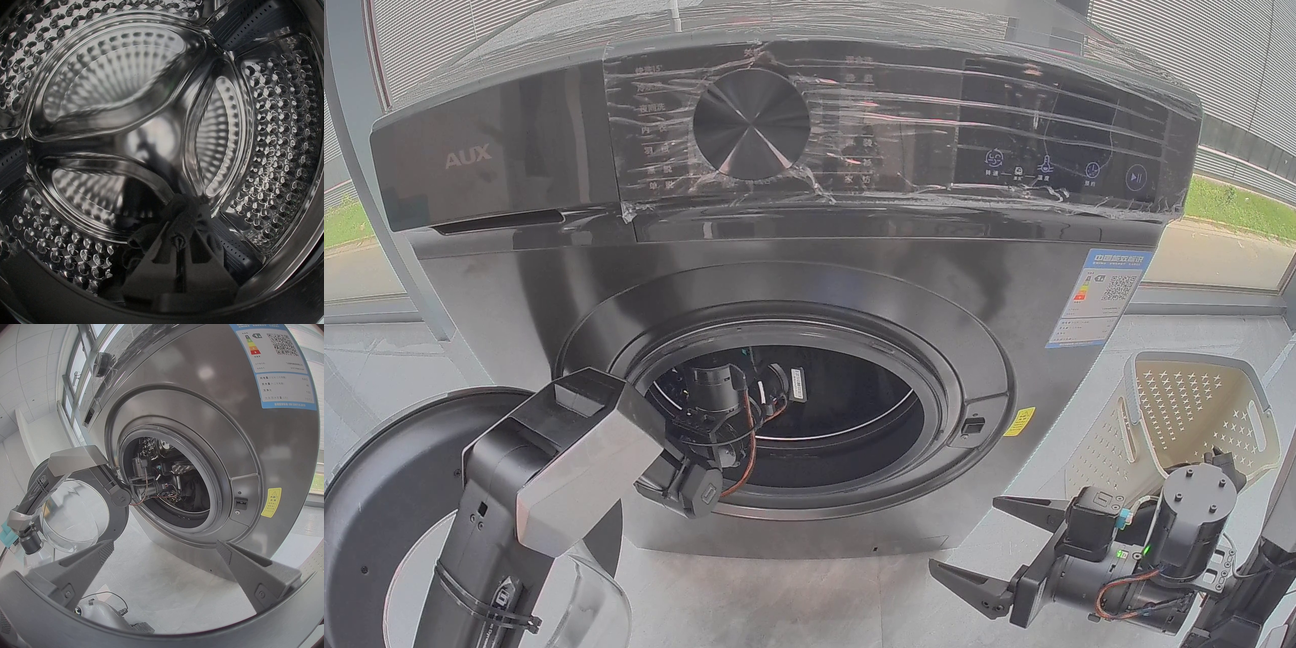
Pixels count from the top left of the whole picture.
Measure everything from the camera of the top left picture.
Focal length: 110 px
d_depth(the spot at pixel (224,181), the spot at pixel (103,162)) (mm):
102
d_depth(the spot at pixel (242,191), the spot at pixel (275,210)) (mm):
90
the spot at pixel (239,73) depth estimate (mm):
176
